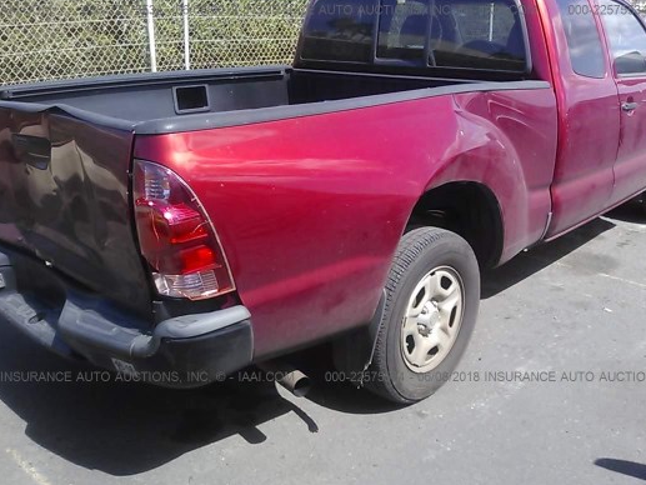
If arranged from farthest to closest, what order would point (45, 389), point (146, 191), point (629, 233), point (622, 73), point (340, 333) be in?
1. point (629, 233)
2. point (622, 73)
3. point (45, 389)
4. point (340, 333)
5. point (146, 191)

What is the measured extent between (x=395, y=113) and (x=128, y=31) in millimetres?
6120

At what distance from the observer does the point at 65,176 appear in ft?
8.23

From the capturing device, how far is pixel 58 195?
261 centimetres

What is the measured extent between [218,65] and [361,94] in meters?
5.23

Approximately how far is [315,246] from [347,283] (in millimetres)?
243

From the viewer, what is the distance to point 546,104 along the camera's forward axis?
3586 mm

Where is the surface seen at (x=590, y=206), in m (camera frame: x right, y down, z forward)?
(1.70, -0.23, 4.33)

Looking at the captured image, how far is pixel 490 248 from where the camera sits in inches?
140

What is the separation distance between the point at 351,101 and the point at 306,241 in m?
0.59

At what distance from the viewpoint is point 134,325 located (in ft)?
7.87

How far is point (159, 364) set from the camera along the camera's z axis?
7.47 feet

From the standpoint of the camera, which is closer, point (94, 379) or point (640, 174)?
point (94, 379)

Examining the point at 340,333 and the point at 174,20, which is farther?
the point at 174,20

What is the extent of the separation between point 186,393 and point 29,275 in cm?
94

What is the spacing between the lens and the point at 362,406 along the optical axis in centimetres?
323

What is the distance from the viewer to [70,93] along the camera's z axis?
12.2ft

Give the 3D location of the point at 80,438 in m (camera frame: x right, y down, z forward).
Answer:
(-1.06, 0.85, 2.96)

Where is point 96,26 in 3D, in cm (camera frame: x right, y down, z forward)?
(-258, -246, 767)

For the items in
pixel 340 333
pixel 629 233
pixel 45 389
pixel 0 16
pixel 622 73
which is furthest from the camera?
pixel 0 16

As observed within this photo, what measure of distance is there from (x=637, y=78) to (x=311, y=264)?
323 centimetres

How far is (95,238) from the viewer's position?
2.46m
